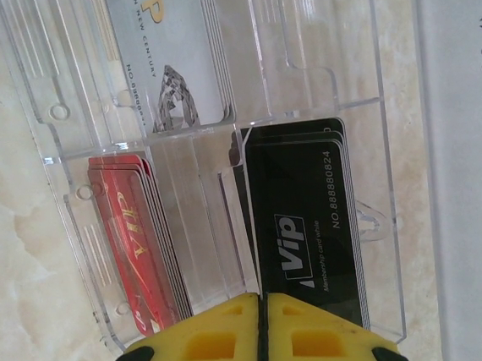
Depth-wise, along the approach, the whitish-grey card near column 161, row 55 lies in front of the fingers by 6 cm.
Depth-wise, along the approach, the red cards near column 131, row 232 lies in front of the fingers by 4 cm.
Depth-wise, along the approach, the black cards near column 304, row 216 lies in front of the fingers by 3 cm.
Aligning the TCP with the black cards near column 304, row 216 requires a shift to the right.
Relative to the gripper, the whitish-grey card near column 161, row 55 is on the left.
